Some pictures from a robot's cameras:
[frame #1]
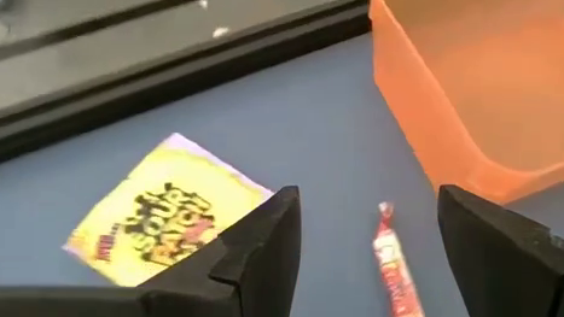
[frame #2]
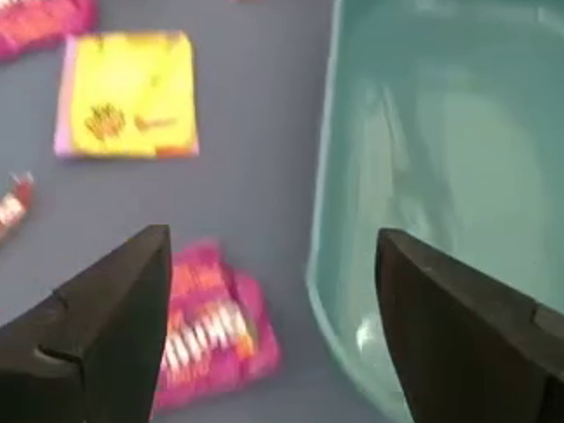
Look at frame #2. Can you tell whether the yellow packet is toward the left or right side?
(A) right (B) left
(B)
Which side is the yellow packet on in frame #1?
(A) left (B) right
(A)
